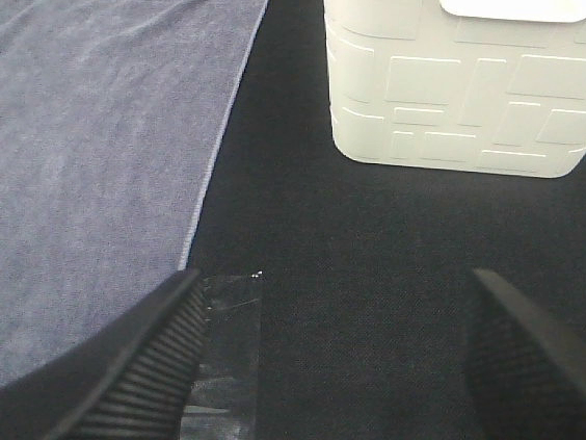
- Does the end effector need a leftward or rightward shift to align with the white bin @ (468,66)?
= right
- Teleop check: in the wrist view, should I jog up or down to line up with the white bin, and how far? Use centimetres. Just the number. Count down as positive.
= -1.7
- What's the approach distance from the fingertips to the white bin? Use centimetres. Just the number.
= 23.1
